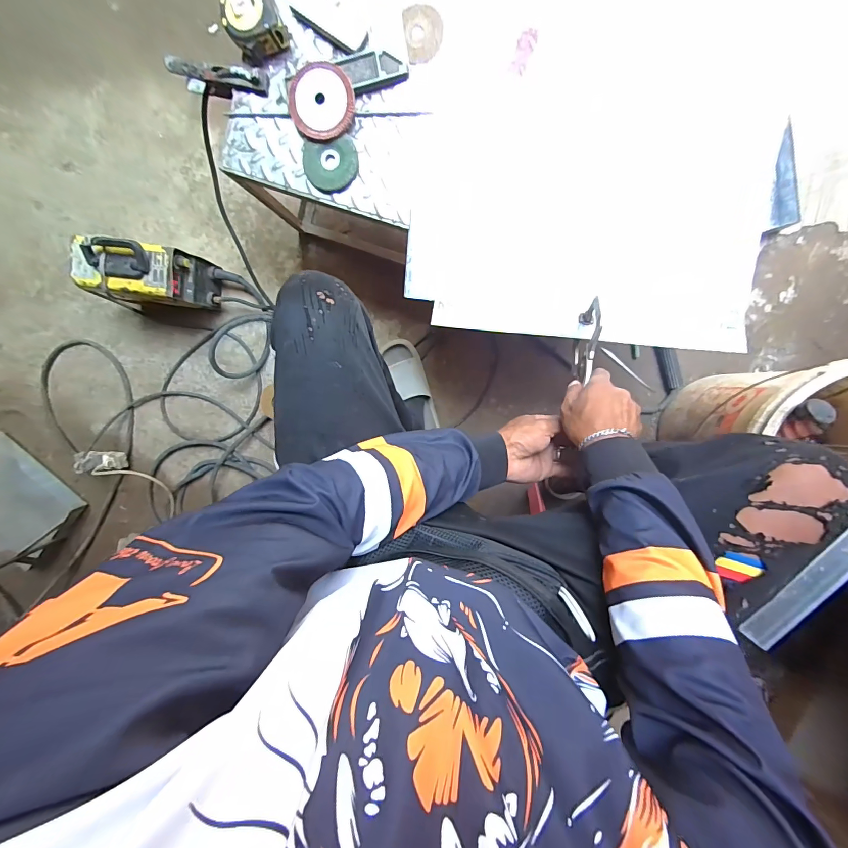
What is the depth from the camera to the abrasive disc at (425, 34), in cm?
54.2
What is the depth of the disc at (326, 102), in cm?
56.2
